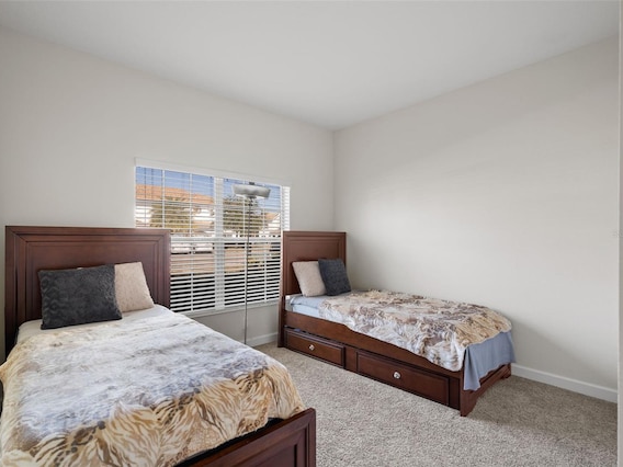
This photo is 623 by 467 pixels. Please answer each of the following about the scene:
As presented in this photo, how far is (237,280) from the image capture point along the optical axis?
374 centimetres

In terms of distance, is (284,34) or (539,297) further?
(539,297)

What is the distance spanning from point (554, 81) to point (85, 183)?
4.13 meters

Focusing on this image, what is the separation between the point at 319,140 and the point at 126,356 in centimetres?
371

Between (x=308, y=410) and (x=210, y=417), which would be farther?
(x=308, y=410)

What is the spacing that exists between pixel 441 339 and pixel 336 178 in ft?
9.32

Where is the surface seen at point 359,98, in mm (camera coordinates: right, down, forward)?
(528, -1512, 3697)

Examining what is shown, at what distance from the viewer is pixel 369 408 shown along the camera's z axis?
2496 millimetres

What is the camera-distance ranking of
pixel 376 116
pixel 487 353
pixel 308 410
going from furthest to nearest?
pixel 376 116, pixel 487 353, pixel 308 410

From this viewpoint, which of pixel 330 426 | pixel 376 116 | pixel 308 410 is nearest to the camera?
pixel 308 410

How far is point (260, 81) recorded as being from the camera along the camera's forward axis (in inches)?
129

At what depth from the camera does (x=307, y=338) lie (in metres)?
3.57

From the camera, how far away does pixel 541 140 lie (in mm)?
3006

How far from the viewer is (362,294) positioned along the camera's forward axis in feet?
12.6

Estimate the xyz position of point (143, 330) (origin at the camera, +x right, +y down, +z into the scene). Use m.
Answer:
(-1.09, 0.63, 2.09)

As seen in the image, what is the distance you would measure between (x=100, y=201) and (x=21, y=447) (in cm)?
223

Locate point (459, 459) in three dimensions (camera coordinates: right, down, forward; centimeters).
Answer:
(86, 132, 194)

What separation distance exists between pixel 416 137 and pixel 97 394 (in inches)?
148

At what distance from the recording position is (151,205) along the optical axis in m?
3.12

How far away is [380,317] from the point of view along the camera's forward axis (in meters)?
2.94

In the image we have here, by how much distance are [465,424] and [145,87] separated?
12.6 feet

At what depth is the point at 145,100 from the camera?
10.0 feet

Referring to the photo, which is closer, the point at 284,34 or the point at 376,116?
the point at 284,34
